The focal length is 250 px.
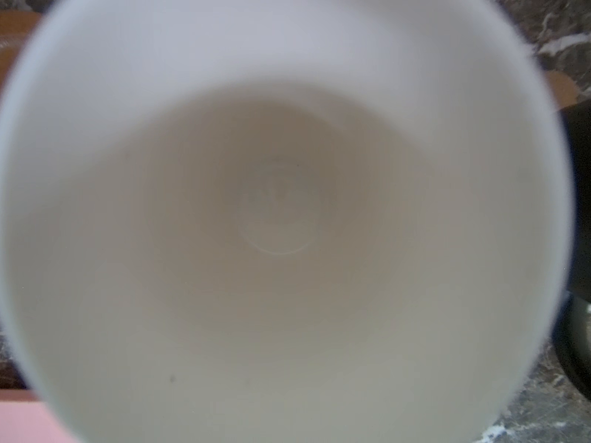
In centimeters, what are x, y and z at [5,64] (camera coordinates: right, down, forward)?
(-14.0, -7.1, 11.3)

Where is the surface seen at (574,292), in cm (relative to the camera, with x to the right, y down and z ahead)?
(10.8, 2.6, 10.2)

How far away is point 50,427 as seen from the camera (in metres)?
0.163

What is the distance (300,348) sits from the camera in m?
0.068

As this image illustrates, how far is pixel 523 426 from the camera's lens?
20.4 cm

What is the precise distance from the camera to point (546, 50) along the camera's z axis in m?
0.147

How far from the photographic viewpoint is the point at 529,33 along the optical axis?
14.4cm

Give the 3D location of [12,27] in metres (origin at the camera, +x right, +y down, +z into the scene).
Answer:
(-0.133, -0.085, 0.109)

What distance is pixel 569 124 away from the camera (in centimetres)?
9.9

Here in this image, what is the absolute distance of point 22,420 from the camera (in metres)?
0.160

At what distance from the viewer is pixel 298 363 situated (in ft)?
0.207

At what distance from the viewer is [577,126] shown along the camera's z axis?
0.096 m
